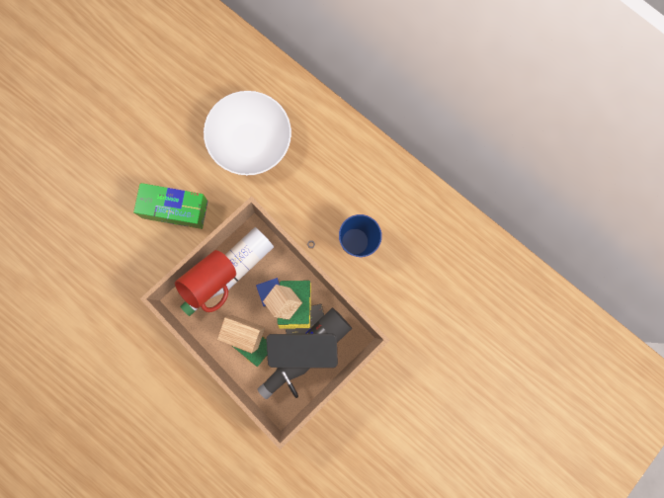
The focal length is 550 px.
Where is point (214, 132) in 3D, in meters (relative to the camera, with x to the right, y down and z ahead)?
(-0.261, -0.258, 1.214)

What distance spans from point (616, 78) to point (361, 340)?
68.3 cm

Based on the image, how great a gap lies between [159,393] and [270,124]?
63.8 cm

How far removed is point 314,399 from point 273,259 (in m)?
0.313

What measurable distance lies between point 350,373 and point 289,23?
921 millimetres

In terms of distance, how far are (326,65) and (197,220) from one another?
631 millimetres

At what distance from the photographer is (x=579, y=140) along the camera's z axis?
103.8 centimetres

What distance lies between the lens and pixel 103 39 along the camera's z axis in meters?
1.249

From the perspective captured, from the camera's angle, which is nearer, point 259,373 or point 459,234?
point 259,373

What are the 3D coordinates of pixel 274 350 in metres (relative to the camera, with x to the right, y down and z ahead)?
(-0.117, 0.205, 1.113)

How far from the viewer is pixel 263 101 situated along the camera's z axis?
1218 millimetres

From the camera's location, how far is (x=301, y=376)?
1190 mm

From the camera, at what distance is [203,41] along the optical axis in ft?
4.157

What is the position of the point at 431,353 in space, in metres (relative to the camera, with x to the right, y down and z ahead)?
(0.216, 0.229, 1.221)

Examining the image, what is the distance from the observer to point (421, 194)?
1264 mm

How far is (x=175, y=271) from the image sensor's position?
108.0 centimetres

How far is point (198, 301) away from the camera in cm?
104.3

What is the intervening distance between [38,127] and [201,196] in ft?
1.392

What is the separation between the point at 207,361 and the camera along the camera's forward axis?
109.0 centimetres
